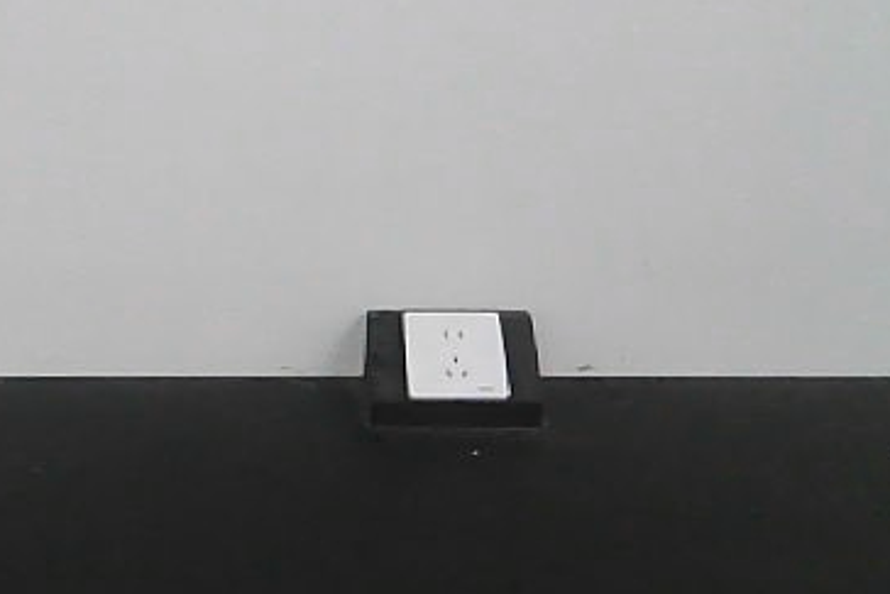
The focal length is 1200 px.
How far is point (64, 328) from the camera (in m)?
1.08
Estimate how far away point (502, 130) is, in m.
1.01
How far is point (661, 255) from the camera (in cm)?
105.7
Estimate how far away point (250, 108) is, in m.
1.00
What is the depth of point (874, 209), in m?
1.05
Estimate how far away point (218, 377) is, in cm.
110.5
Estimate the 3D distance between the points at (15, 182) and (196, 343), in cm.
21.5
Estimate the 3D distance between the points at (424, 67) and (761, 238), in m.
0.34
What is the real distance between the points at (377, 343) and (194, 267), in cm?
17.5
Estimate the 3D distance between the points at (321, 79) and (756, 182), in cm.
39.0
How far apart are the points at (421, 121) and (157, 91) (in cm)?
22.1
